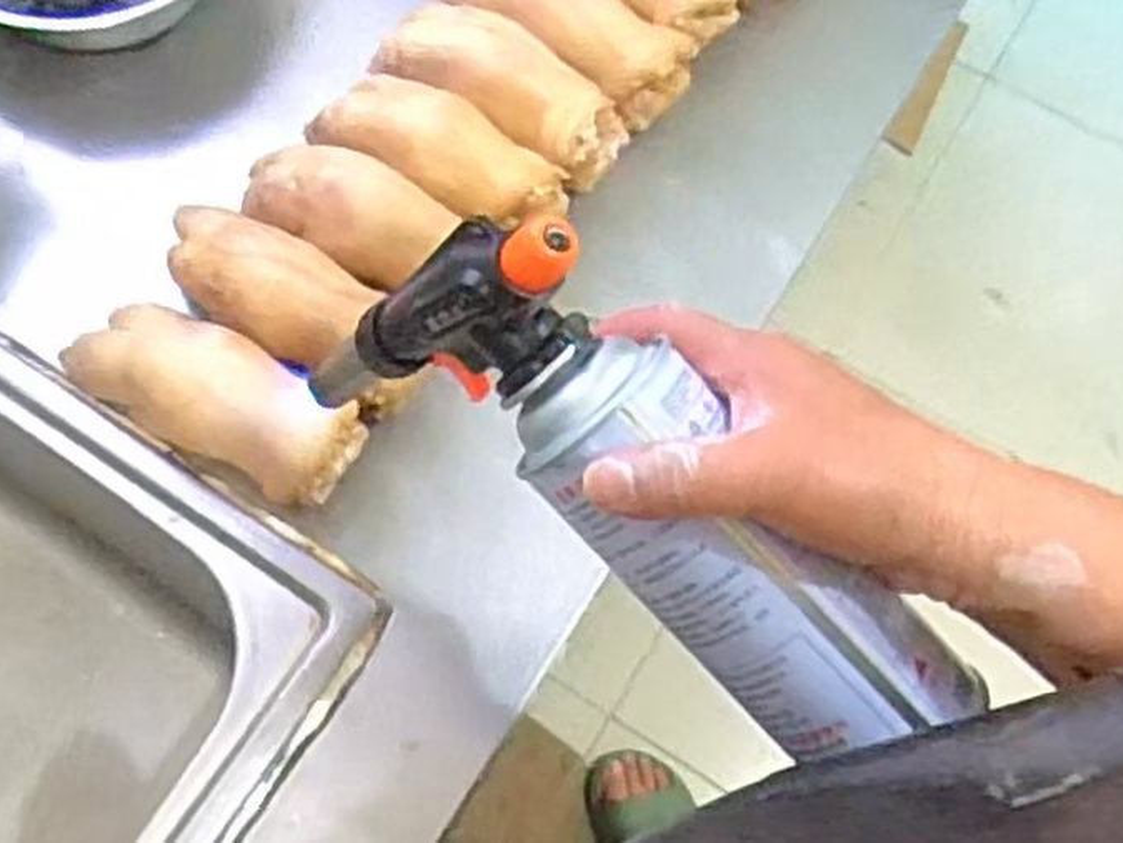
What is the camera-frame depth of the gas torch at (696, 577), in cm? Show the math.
Edge pixels: (402, 283), (978, 714)
Real size across the view ≈ 23.8 cm
Size in the image = sqrt((978 - 402)^2 + (714 - 283)^2) = 719 px
Focal length ≈ 1100 px
Depth = focal length * real size / size in the image = 1100 * 23.8 / 719 = 36.4 cm
